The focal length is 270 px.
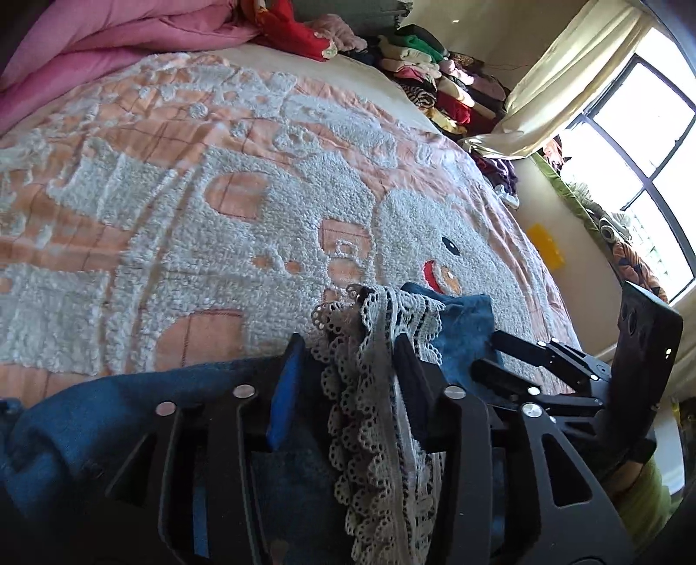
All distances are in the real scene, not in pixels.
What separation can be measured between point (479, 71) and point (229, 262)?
2074mm

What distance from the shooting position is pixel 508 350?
0.644 feet

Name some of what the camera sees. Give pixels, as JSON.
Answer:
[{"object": "window", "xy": [644, 165]}]

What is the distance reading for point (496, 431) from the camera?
0.06 m

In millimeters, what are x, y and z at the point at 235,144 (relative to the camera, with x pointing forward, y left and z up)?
(206, 100, 120)

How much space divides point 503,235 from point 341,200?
1.118 ft

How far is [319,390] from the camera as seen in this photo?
0.382 feet

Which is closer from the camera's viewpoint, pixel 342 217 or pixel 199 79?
pixel 342 217

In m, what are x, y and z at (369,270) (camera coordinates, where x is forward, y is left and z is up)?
(0.204, -0.017, 0.006)

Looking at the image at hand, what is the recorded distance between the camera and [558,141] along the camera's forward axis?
1.38 meters

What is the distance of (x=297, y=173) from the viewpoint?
22.8 centimetres

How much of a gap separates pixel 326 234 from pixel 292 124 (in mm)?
165

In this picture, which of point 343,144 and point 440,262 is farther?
point 343,144

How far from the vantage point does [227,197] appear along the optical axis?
0.573 feet

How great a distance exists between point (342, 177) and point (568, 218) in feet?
5.71

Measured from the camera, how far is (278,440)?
0.223 ft

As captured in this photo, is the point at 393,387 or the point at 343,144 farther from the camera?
the point at 343,144

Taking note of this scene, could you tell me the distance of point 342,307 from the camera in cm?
13.3
